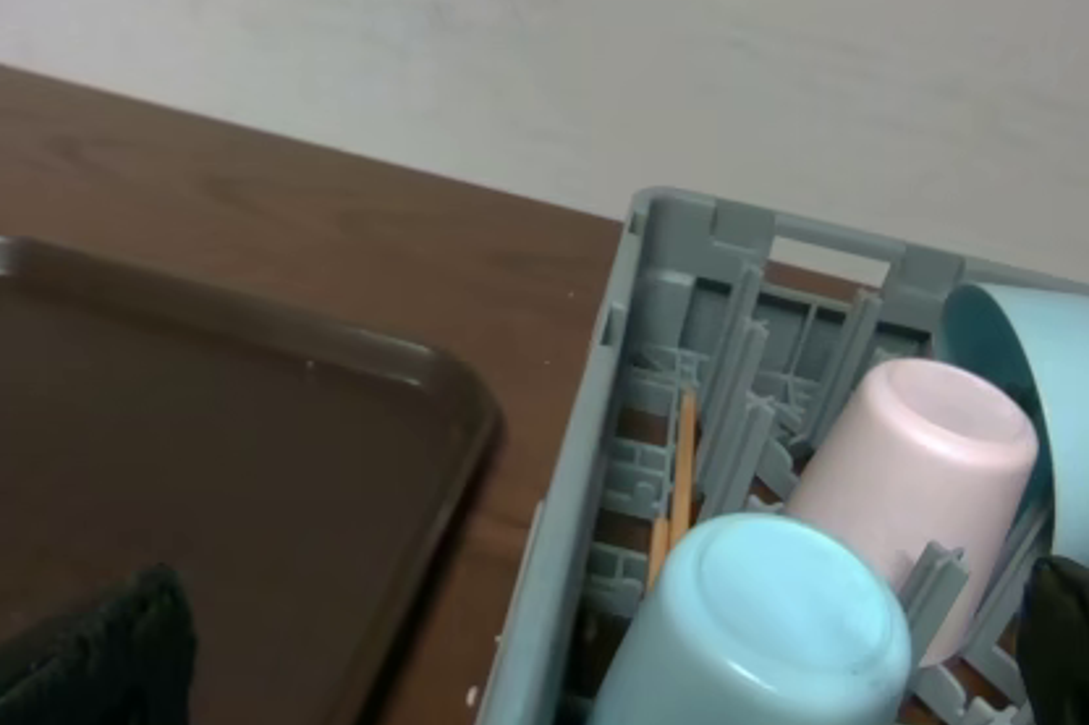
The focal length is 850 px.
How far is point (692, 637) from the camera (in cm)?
17.8
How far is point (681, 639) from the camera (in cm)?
18.0
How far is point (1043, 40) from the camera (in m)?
0.515
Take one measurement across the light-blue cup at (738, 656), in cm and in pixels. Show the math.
Actual size: about 6.6 cm
Opposite edges: (616, 656), (909, 656)
Apparent size = 909 - 616 = 293 px
